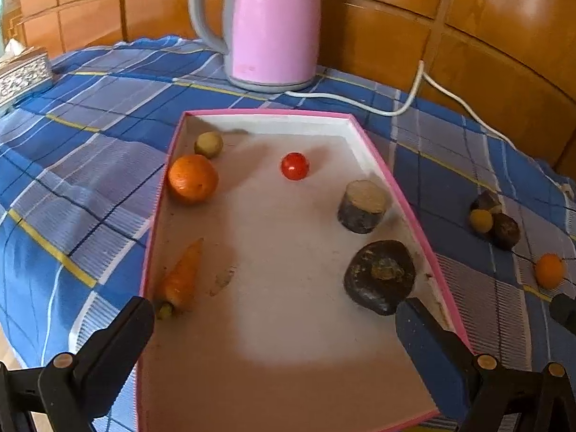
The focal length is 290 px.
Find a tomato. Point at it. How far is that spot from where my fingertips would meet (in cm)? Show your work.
Where the fingertips would meet: pixel (273, 288), depth ≈ 13.1 cm
Tomato: pixel (294, 166), depth ≈ 24.9 cm
Ahead = object depth − fingertip depth = 24.9 − 13.1 = 11.8 cm
Right of the fingertips ≈ 1.8 cm
Down from the fingertips ≈ -7.5 cm
Total distance = √(ahead² + right² + down²) = √(11.8² + 1.8² + (-7.5)²) = 14.1 cm
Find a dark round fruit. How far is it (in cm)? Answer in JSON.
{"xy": [379, 276], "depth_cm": 17.0}
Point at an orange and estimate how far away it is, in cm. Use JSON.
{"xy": [192, 177], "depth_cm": 21.0}
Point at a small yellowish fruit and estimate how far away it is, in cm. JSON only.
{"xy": [208, 144], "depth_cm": 26.3}
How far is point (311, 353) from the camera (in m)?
0.158
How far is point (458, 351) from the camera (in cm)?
6.8
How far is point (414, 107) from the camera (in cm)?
43.4
